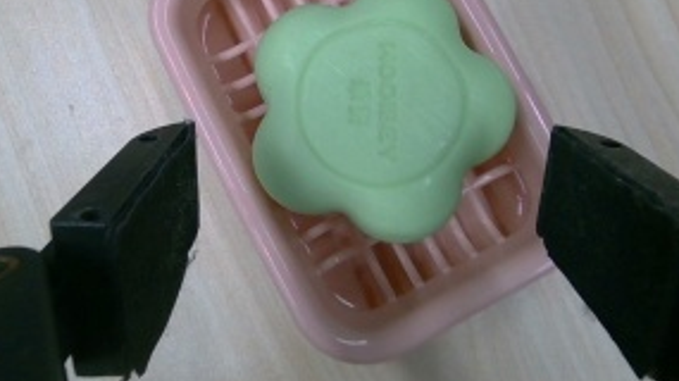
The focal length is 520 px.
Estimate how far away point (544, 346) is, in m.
0.16
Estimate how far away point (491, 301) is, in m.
0.14
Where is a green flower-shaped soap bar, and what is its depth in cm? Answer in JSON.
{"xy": [391, 105], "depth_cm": 11.7}
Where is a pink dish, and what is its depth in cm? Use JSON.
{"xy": [377, 294], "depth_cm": 14.6}
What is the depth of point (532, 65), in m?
0.17
